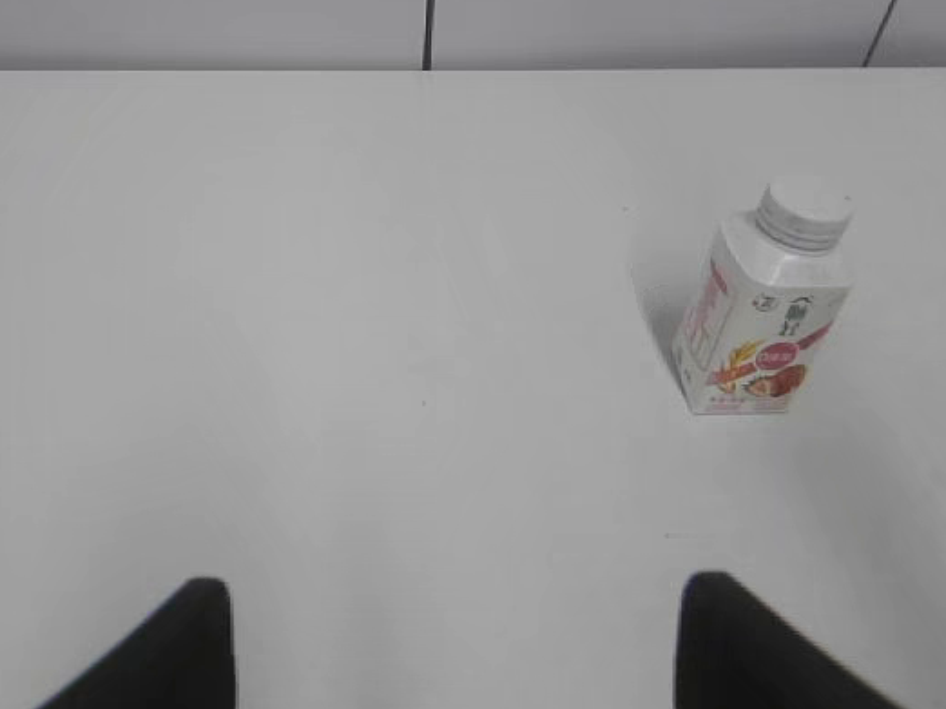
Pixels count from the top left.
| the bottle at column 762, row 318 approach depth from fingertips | 263 millimetres. |
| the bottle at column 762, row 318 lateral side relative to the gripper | Right. |
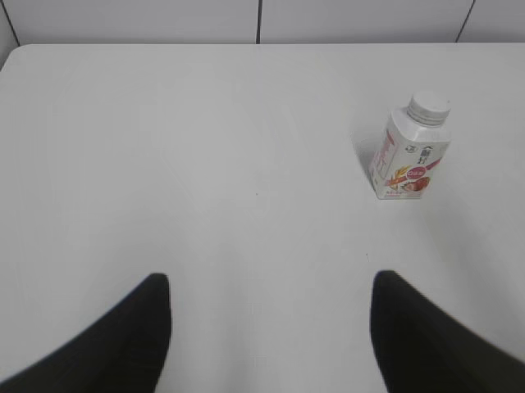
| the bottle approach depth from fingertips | 264 millimetres. |
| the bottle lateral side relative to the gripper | Right. |
